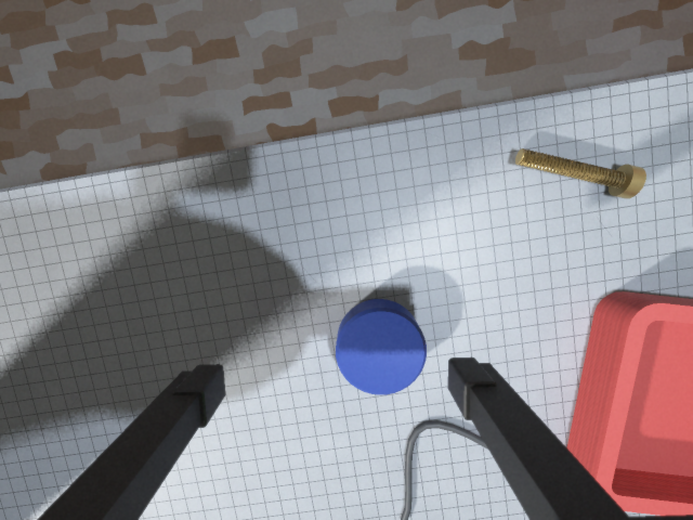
The bolt at (x=616, y=180) — depth? No need to be exact. Say it as you would aloud. -> seven inches
Estimate the camera's range to the tray at (x=653, y=406). No need to be exact. Say it as you would aloud. -> eight inches
Tell me the distance between pixel (x=118, y=380) and the cylinder at (x=380, y=347). No need to be exact. Say it as you would aloud. -> six inches
Given pixel (x=118, y=380) and the cylinder at (x=380, y=347), return the one closer to the camera. -> the cylinder at (x=380, y=347)
distance from camera to pixel (x=512, y=28)? No need to be exact. Say it as you would aloud. -> thirty-four inches
How much distance lies between the bolt at (x=616, y=180) and the tray at (x=653, y=406), point to point? No need to be exact. Say it as you would aloud. -> five inches
Looking at this photo, what's the depth of pixel (x=524, y=2)? No need to be exact. Say it as you would aloud. -> thirty-three inches
what is distance of pixel (x=547, y=267) to the camera
No need to be exact. Say it as you would aloud. -> seven inches
